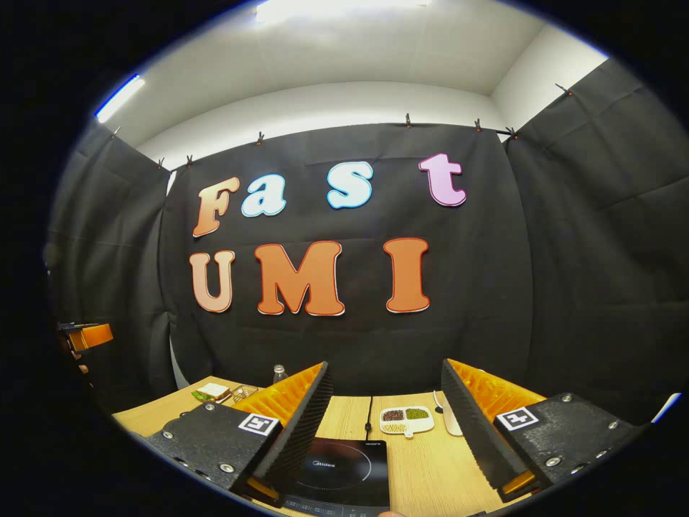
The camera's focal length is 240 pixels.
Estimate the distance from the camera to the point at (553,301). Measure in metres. 0.587m
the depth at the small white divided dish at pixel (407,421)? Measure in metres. 0.498m
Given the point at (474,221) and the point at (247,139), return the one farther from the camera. the point at (247,139)
